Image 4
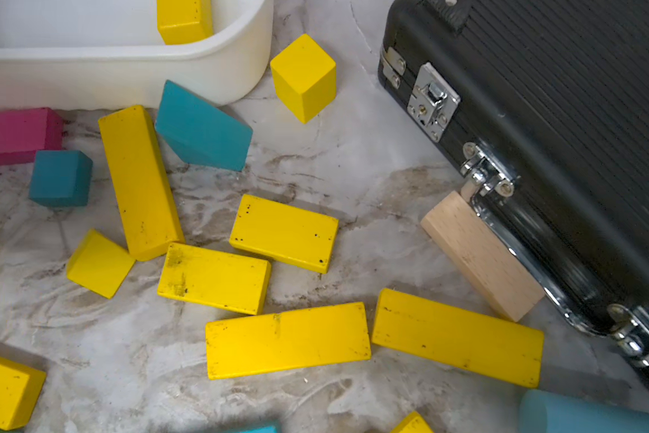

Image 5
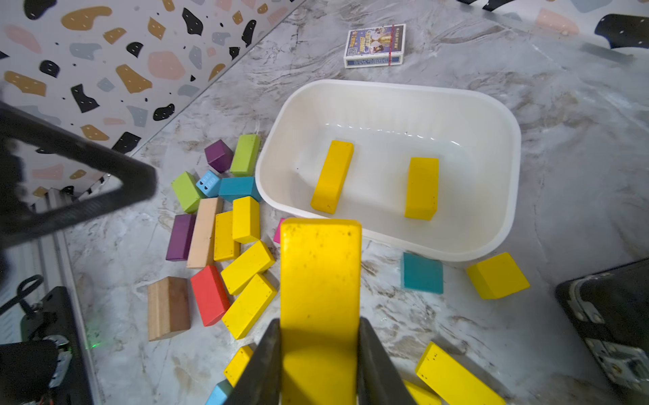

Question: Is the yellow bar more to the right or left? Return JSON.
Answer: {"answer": "right"}

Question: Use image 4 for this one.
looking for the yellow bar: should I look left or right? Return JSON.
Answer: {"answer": "right"}

